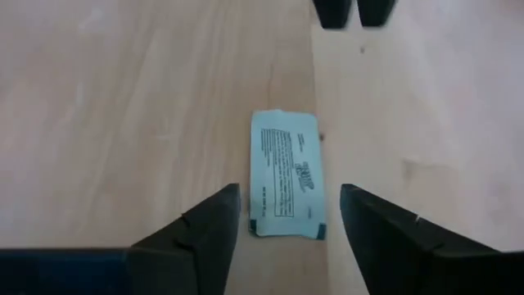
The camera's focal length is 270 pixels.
1. Fingertips to the sachet, what's the distance? Round it.
0.01 m.
